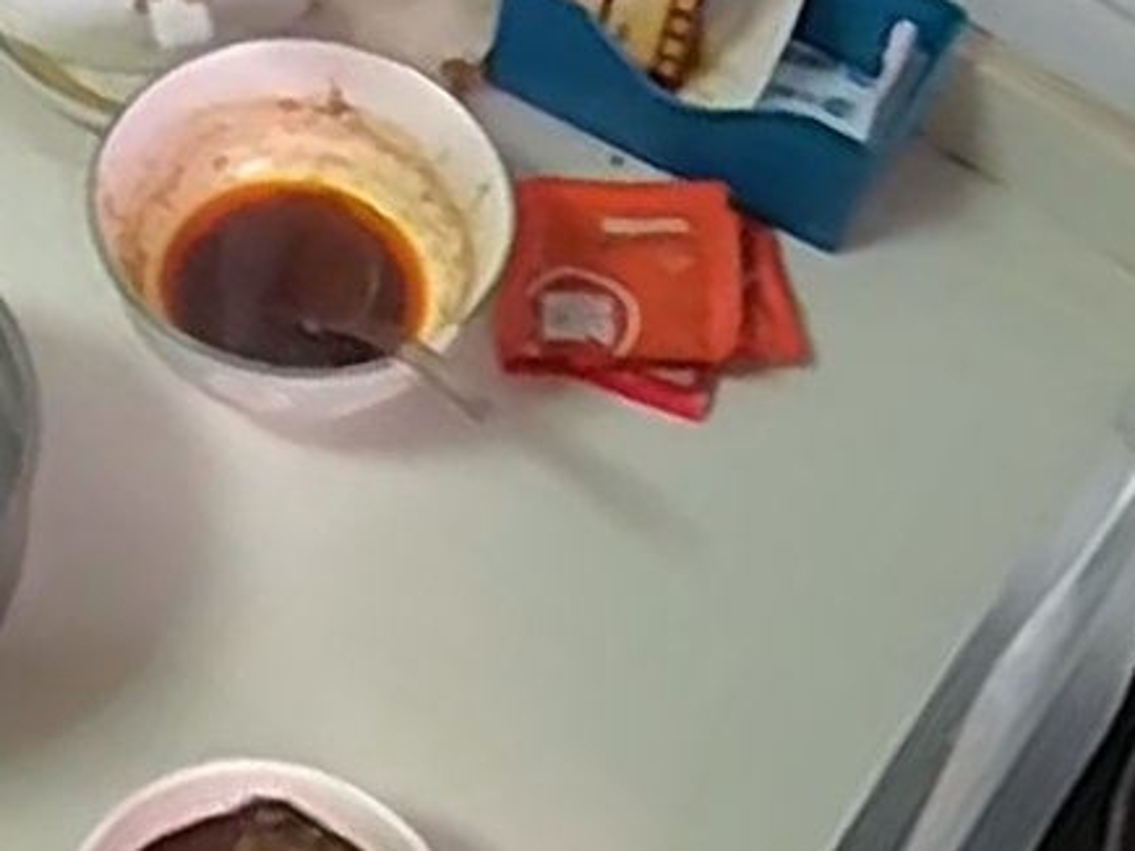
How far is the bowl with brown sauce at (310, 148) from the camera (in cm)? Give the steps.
Edge pixels: (87, 224), (514, 224)
True size ~ 13.1 cm
Size in pixels = 514 - 87 = 427 px
Focal length ~ 2060 px
Distance = focal length * true size / size in pixels = 2060 * 13.1 / 427 = 63.2 cm
